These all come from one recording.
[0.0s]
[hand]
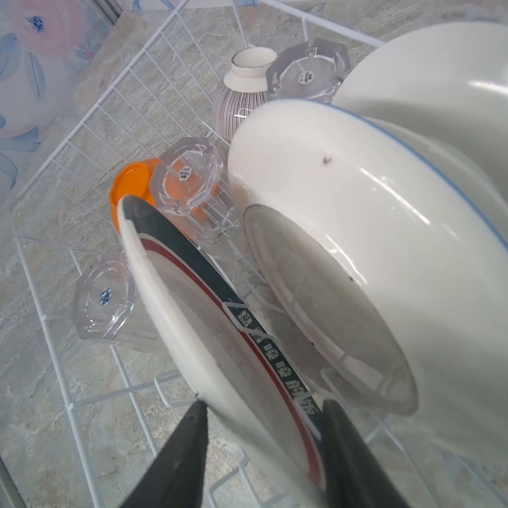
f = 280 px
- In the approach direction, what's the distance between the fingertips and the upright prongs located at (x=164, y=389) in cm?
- around 15.1 centimeters
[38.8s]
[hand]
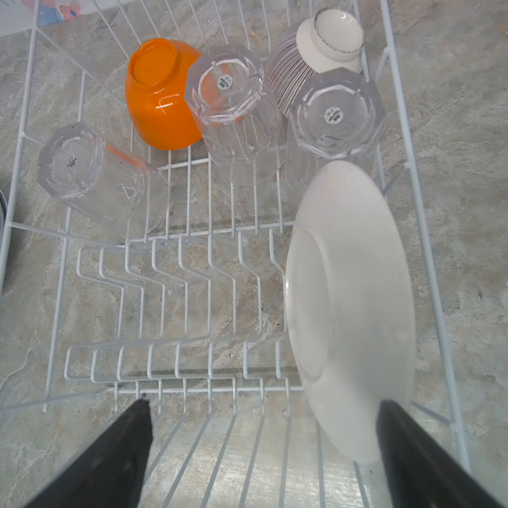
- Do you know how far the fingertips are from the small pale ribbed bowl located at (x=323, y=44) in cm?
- around 27.4 centimeters
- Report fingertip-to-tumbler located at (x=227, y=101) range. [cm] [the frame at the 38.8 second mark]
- around 21.1 centimeters
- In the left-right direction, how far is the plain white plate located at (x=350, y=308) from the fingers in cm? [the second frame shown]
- 4.6 centimeters to the right
